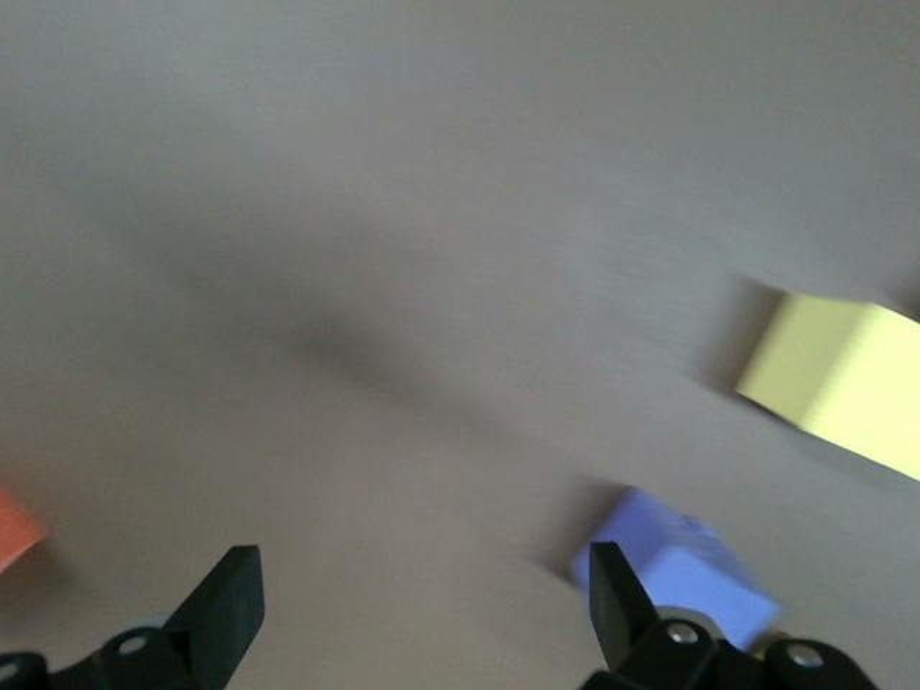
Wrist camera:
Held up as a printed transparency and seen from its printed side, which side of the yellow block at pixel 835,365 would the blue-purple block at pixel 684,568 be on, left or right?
left

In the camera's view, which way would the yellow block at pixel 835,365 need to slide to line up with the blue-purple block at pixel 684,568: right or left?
left

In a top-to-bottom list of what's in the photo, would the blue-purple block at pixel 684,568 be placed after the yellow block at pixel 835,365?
yes

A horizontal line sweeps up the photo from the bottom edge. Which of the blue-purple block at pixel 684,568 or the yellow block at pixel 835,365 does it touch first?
the blue-purple block

